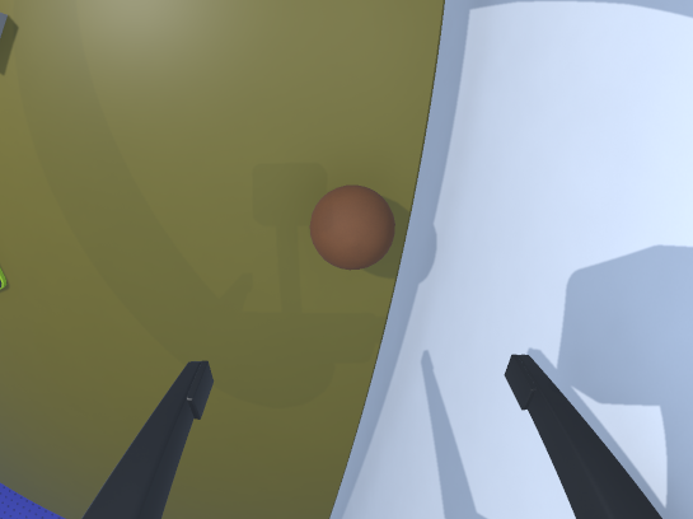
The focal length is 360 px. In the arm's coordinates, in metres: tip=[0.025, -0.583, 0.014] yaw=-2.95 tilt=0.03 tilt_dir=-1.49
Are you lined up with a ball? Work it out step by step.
Ball: pixel (352, 227)
Spot straight below the gripper: (350, 249)
Gap right in the image ≈ 0.002 m
Gap up in the image ≈ 0.014 m
Image right, in the arm's axes = (cos(yaw), sin(yaw)) = (cos(-2.95), sin(-2.95)) = (-0.982, -0.190)
Image up, in the arm's axes = (-sin(yaw), cos(yaw)) = (0.190, -0.982)
Move = gap right × image right + gap up × image up = 0.002 × (-0.982, -0.190) + 0.014 × (0.190, -0.982) = (0.001, -0.014) m
New position = tip + move = (0.025, -0.583) + (0.001, -0.014) = (0.026, -0.597) m
Distance to move = √(0.001² + (-0.014)²) = 0.014 m
Lined up (within 0.02 m)? 0.014 < 0.02, so yes
